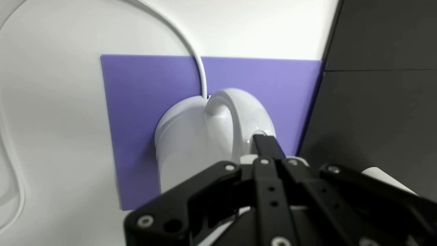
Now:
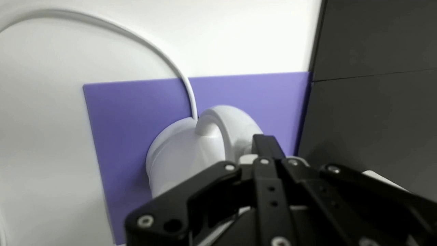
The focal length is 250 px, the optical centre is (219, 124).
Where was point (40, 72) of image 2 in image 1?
[62, 40]
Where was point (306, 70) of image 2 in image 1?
[319, 59]
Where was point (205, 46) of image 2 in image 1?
[220, 27]
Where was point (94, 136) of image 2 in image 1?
[108, 106]
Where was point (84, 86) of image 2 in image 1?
[101, 56]
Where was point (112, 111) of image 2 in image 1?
[126, 84]
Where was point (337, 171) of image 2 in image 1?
on the gripper
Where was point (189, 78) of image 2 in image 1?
[202, 57]
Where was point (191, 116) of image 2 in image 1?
[201, 94]
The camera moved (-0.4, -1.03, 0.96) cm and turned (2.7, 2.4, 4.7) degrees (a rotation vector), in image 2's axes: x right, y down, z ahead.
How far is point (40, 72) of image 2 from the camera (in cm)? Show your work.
Same point in image 1: (62, 40)
Lens distortion: small
With the camera's turn undone = (62, 40) rotated by (-2.7, -2.4, -4.7) degrees = (43, 64)
Shift in y = 64 - 72 = -8 px, too small to triangulate
Depth: about 25.2 cm
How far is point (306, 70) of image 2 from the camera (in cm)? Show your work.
Same point in image 1: (319, 59)
Lens distortion: small
With the camera's turn undone = (319, 59) rotated by (-2.7, -2.4, -4.7) degrees = (301, 65)
Shift in x = 301 - 306 = -5 px, too small to triangulate
Depth: about 35.8 cm
